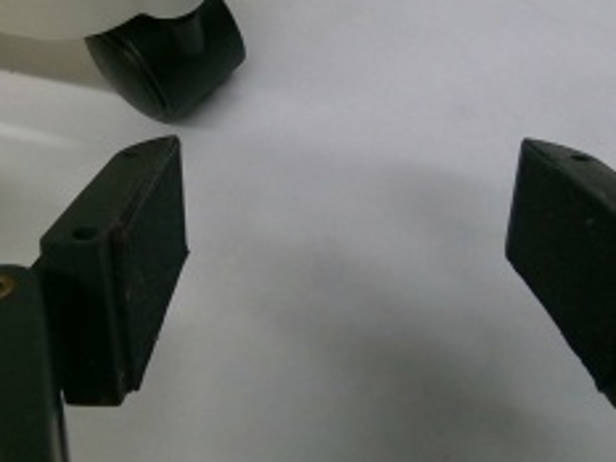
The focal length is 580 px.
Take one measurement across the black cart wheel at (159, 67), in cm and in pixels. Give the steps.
Real size ≈ 3.6 cm
Opposite edges: (115, 87), (239, 33)
Apparent size = sqrt((239 - 115)^2 + (87 - 33)^2) = 135 px
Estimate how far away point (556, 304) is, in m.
0.088
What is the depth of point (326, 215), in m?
0.143
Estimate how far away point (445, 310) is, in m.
0.130
